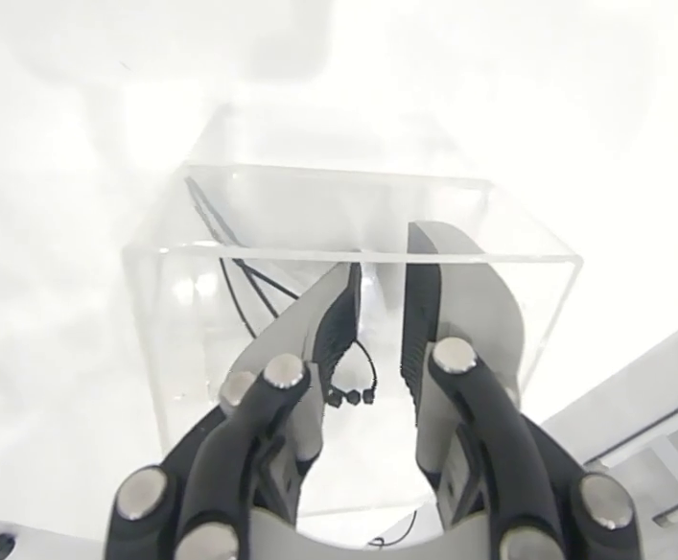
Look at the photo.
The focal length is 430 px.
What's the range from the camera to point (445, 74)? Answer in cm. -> 10.4 cm
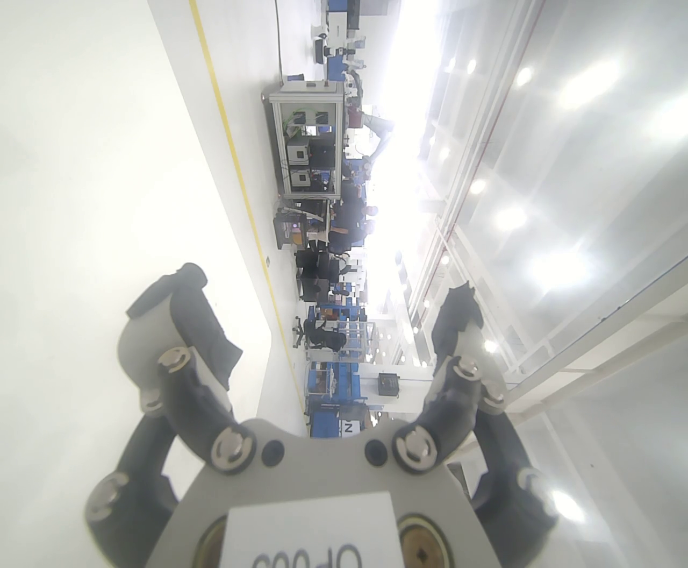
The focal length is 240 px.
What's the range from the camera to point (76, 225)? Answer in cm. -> 24.2 cm
